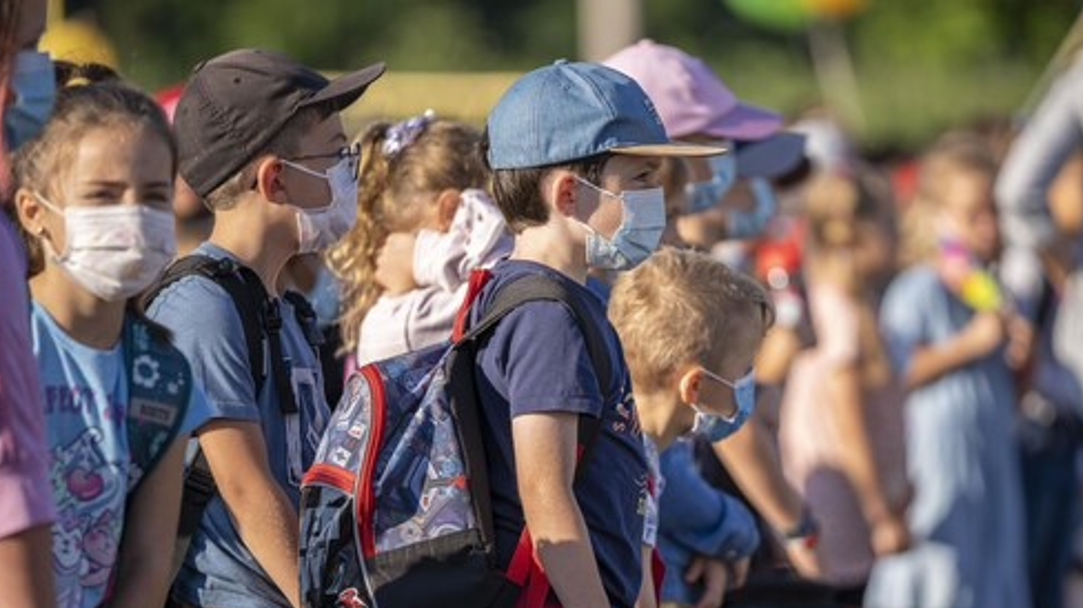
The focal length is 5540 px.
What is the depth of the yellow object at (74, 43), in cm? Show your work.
Edge pixels: (38, 44), (116, 55)
Real size ≈ 26.8 cm
Size in the image = √((116 − 38)² + (55 − 44)²) = 79 px
Distance from the camera = focal length × real size ÷ size in the image = 5540 × 26.8 ÷ 79 = 1879.4 cm
